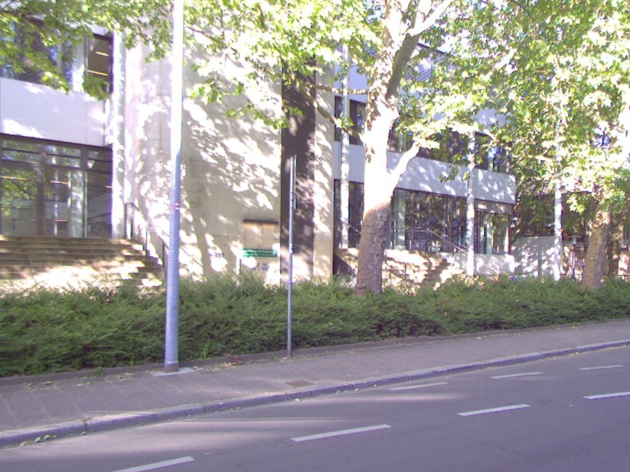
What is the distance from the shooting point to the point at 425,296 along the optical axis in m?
13.6

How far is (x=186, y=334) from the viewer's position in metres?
8.89

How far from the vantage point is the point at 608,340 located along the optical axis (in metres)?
11.8

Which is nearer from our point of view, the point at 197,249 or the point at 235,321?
the point at 235,321

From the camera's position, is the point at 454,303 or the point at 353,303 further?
the point at 454,303

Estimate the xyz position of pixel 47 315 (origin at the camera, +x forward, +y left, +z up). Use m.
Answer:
(8.11, 3.68, -1.08)

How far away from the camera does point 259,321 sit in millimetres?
9580

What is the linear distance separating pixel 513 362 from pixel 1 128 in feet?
55.9

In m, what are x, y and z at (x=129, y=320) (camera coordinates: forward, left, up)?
(8.49, 2.70, -1.21)

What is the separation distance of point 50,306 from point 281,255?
10.9m

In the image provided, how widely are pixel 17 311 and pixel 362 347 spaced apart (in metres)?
5.43

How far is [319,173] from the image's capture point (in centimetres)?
1977

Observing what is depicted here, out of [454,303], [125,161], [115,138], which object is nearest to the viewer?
[454,303]

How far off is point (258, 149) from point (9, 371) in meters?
12.1

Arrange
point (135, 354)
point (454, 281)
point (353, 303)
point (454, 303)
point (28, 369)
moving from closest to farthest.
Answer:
1. point (28, 369)
2. point (135, 354)
3. point (353, 303)
4. point (454, 303)
5. point (454, 281)

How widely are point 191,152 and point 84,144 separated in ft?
17.6

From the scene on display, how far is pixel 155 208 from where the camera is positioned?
17123mm

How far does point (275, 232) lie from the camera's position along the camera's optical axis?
1868 cm

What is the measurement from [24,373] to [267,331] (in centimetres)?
349

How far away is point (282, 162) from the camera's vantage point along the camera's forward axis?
1896 centimetres

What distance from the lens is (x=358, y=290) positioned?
37.7ft

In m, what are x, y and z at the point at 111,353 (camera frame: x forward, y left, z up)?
(7.95, 2.77, -1.57)

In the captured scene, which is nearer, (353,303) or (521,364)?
(521,364)
